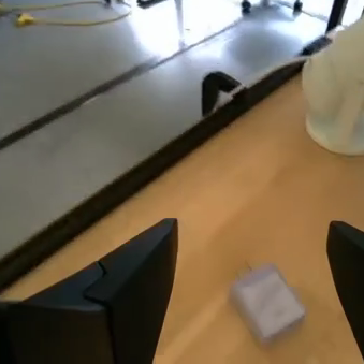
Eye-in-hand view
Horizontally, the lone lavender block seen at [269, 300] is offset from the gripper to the right.
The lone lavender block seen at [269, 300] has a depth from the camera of 0.29 metres.
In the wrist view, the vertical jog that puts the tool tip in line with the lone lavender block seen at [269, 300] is 0.15 metres down.
